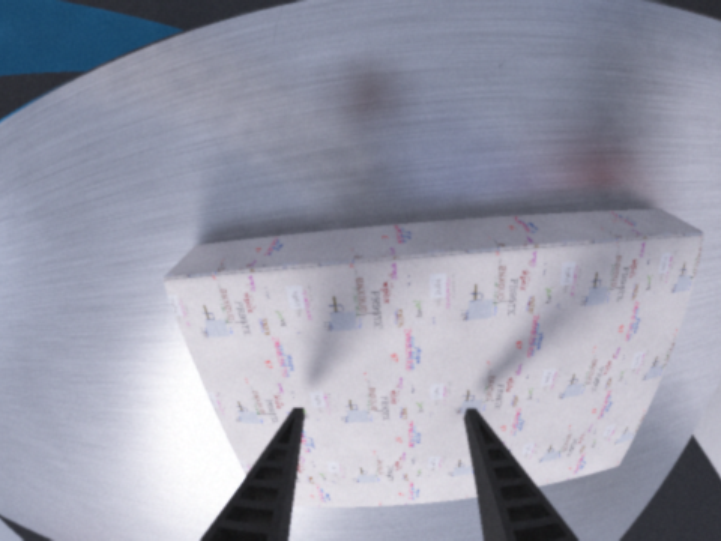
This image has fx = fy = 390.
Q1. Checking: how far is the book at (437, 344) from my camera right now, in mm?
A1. 143 mm.

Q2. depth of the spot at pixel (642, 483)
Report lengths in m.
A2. 0.255 m.

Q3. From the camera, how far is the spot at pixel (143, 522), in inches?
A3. 11.7 in.

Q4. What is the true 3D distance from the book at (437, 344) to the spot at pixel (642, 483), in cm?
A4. 31.2 cm.

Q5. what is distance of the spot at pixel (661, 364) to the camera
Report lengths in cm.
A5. 14.9 cm.

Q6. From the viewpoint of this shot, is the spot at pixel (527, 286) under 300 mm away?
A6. Yes.

